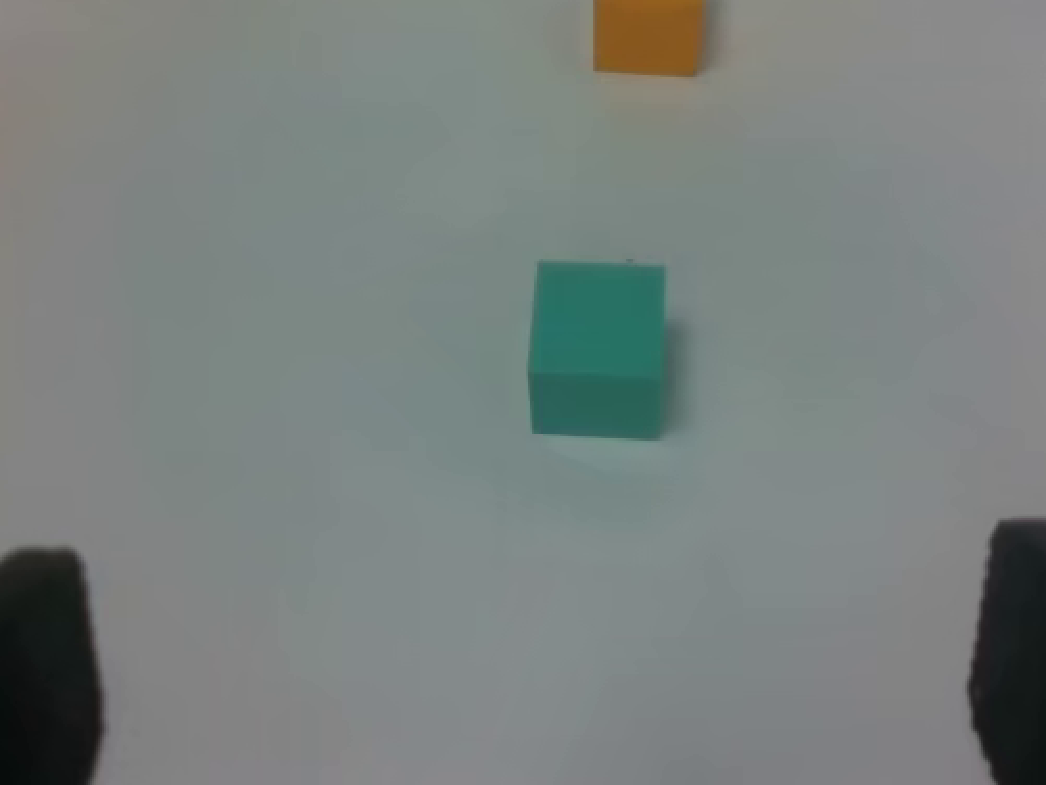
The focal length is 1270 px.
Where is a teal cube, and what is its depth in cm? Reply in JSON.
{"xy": [598, 347], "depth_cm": 38.7}
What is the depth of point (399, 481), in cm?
40.7
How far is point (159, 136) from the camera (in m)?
0.505
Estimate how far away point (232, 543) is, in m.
0.398
